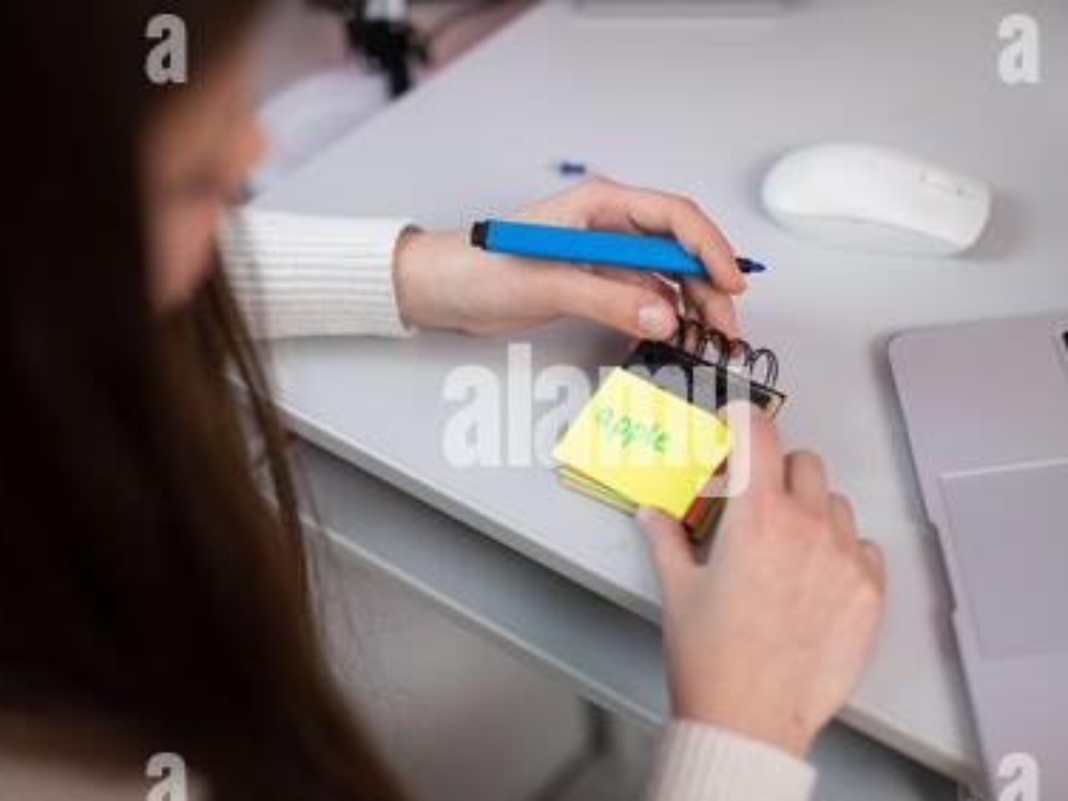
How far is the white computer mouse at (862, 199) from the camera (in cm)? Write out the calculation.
Edges: (762, 178), (989, 223)
Real size: about 13.2 cm
Size in pixels = sqrt((989 - 762)^2 + (223 - 178)^2) = 231 px
Focal length: about 1170 px
Distance = focal length * real size / size in pixels = 1170 * 13.2 / 231 = 66.9 cm
